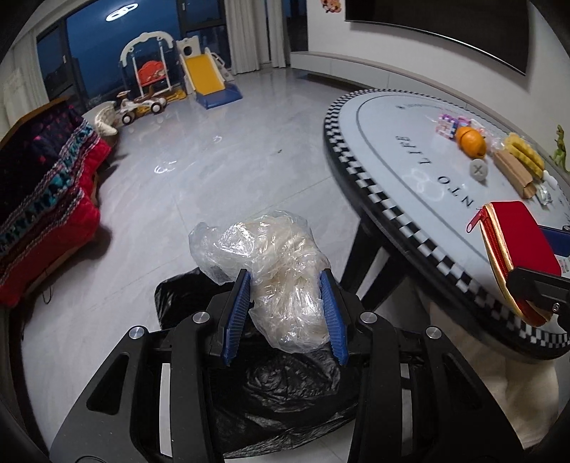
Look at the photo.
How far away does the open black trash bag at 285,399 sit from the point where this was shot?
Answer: 13.6 in
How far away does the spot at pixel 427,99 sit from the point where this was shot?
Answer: 19.5 in
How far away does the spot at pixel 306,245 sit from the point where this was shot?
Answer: 5.0 in
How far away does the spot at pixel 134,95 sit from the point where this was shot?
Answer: 72.5 in
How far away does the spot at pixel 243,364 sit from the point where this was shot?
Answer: 15.6 in
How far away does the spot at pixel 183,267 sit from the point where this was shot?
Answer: 25.5 in
